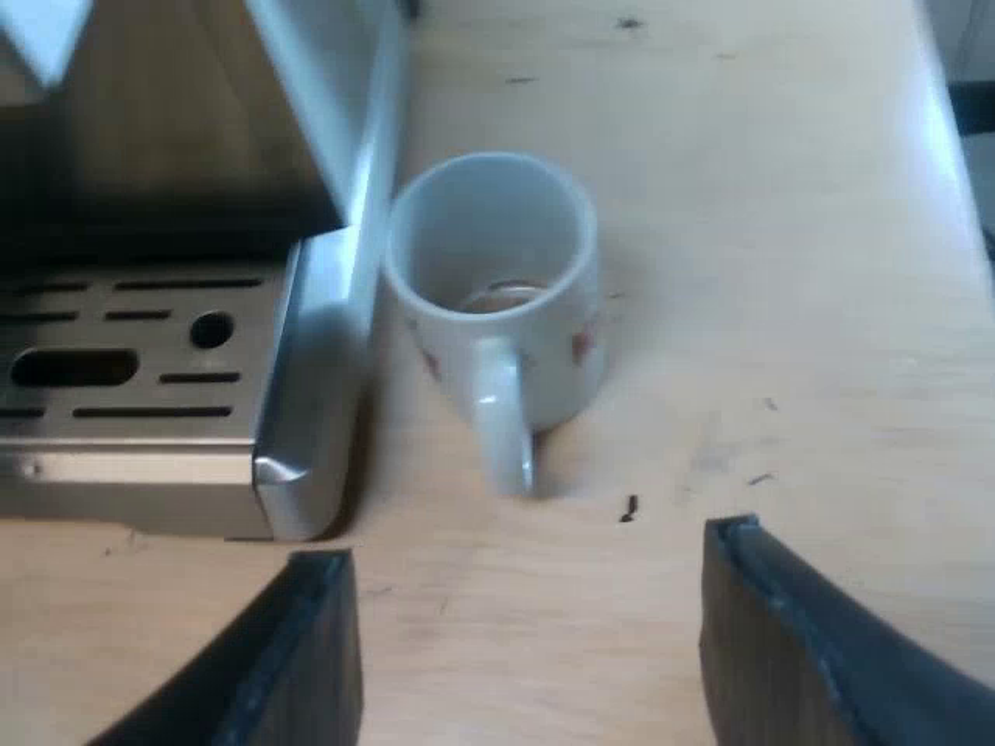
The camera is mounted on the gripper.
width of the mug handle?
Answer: 17 mm
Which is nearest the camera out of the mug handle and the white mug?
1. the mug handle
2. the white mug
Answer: 1
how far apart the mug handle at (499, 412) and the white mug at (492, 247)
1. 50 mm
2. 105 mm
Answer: 2
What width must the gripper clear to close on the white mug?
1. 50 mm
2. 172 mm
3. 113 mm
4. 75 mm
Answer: 4
